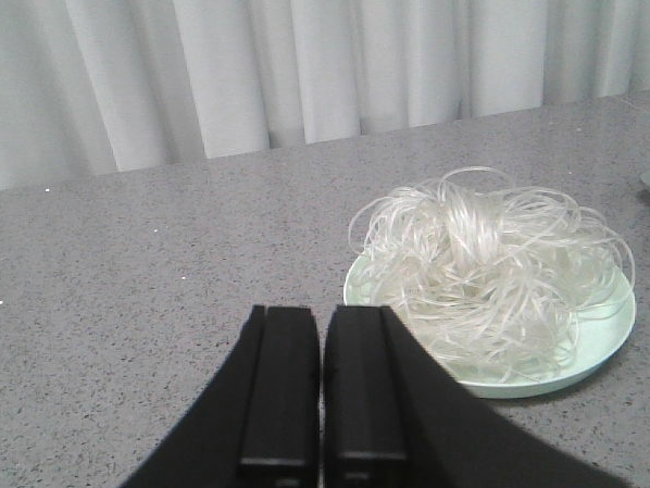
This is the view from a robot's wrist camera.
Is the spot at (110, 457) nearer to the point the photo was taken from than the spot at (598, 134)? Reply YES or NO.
YES
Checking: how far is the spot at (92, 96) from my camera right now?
0.658 metres
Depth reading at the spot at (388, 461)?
0.076 metres
